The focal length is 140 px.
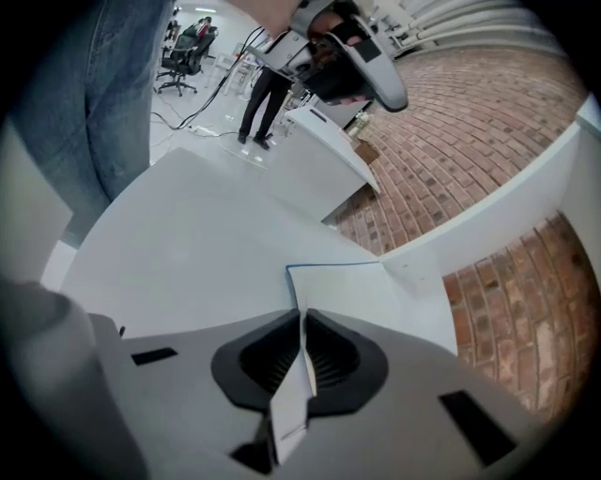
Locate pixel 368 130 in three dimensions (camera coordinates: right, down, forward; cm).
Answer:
(63.7, -108.5, 111.4)

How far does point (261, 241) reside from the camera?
0.460ft

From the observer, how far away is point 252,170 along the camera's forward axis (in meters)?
1.13

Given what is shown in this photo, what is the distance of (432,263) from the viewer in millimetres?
238

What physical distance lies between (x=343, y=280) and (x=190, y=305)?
0.15 m

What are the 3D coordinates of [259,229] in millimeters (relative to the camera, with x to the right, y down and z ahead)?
(-45, -11, 141)

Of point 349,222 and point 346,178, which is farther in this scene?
point 349,222

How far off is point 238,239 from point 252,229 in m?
0.02

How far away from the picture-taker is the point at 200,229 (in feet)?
0.34

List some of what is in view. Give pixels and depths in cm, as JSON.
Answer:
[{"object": "book", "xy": [361, 292], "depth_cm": 17.1}]

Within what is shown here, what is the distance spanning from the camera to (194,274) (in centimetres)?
9.1

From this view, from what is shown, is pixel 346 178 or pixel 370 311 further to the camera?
pixel 346 178

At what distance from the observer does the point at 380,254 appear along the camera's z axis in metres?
0.58

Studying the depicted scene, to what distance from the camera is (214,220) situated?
115 millimetres

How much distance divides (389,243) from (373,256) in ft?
1.29

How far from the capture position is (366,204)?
783 millimetres

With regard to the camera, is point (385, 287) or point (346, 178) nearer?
point (385, 287)

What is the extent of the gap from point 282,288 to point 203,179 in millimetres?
139
